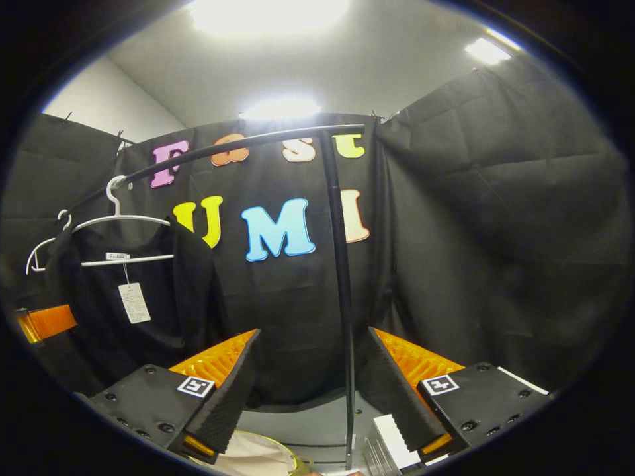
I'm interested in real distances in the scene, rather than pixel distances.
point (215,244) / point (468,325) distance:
1.20 m
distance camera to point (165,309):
0.32 m
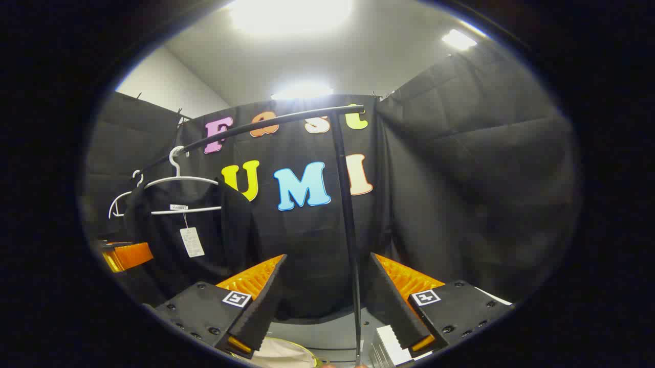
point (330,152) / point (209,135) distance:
1.01 m
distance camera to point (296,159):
1.05 m
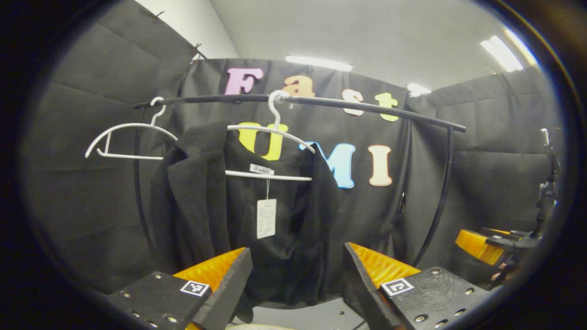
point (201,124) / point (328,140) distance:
0.84 m
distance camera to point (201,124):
1.04 m
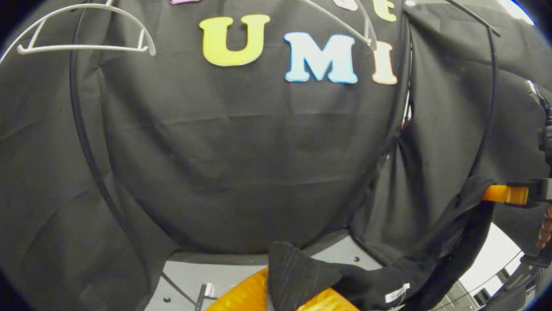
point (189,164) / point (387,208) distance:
1.28 m
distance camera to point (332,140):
1.02 m
